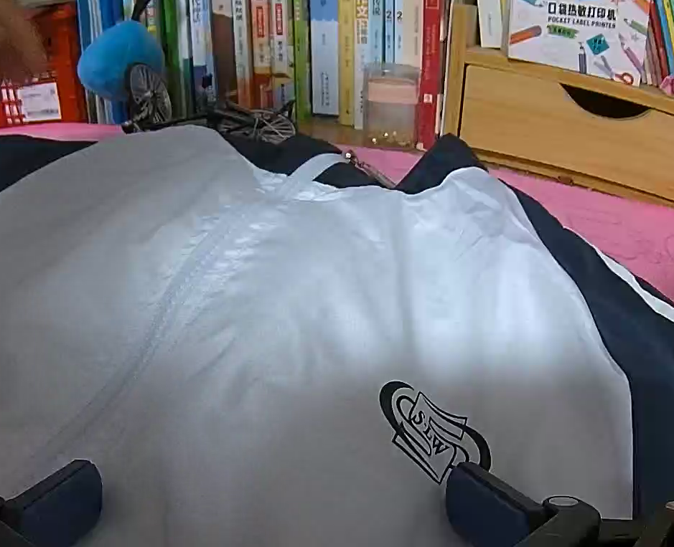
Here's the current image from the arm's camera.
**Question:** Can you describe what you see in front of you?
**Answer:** A white and dark jacket with a black printed logo lies spread out on a pink surface, with a row of books, a small model bicycle and a wooden drawer unit behind it.

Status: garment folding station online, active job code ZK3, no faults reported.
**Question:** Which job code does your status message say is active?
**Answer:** ZK3

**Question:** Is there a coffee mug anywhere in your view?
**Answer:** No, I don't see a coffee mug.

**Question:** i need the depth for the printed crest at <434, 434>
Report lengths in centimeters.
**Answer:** Estimated at 15 cm.

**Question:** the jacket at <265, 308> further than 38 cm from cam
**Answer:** no

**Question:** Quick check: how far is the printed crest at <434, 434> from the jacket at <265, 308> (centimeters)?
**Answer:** That's roughly 8 cm.

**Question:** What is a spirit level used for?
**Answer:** A spirit level is used to check whether a surface is level or upright.

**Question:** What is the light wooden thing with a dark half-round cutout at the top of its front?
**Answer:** A wooden drawer

